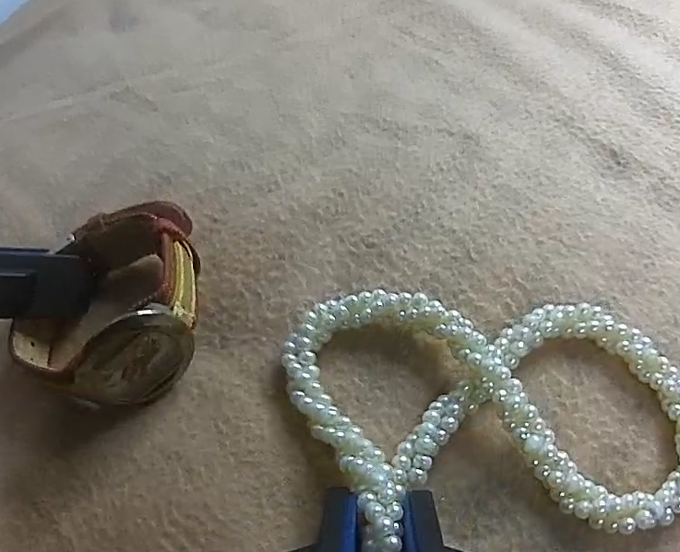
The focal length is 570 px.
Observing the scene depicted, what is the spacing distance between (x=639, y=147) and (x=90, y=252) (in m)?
0.181

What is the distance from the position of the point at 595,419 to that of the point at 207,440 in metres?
0.096

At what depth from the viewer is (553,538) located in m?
0.110

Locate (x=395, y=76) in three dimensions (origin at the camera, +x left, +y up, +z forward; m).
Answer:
(-0.020, 0.077, 0.210)

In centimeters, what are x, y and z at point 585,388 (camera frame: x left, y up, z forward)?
(-6.0, -2.7, 12.9)

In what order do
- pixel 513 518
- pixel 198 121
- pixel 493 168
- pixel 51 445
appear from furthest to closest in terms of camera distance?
1. pixel 198 121
2. pixel 493 168
3. pixel 51 445
4. pixel 513 518

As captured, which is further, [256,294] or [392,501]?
[256,294]

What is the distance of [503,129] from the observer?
0.608 feet

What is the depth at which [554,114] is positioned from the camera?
0.187m

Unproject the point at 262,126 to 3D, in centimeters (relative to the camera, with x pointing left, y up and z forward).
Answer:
(2.8, 5.5, 20.3)

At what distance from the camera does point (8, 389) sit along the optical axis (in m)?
0.154

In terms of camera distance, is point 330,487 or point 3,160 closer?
point 330,487

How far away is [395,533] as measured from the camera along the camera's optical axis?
10.5cm

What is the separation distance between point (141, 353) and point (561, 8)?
0.230 meters

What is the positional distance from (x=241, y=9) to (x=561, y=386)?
233 mm

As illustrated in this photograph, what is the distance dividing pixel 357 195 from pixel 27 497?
13.2cm

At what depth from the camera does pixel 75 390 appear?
133mm

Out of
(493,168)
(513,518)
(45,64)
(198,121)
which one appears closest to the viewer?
(513,518)

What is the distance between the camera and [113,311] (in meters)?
0.160

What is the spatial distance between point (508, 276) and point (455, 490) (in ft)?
0.200

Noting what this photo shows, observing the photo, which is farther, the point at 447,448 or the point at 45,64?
the point at 45,64

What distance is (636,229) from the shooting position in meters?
0.155

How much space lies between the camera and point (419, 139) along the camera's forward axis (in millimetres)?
187
